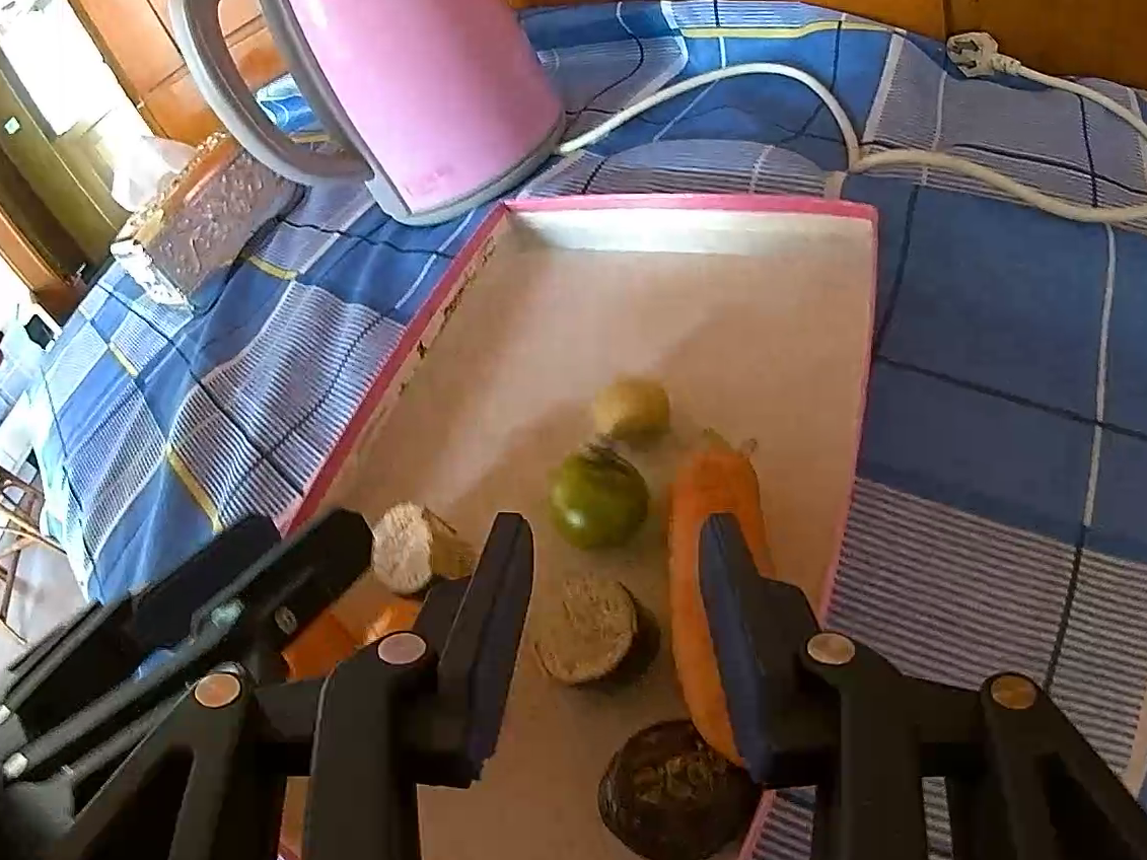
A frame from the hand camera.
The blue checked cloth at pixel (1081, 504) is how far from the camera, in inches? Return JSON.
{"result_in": 6.5}
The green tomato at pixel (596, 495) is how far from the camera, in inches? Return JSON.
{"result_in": 7.4}
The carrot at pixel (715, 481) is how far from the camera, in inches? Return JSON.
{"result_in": 7.1}
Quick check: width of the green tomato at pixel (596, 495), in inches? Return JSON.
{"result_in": 1.2}
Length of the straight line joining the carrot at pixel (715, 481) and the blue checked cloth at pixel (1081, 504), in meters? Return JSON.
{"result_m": 0.130}
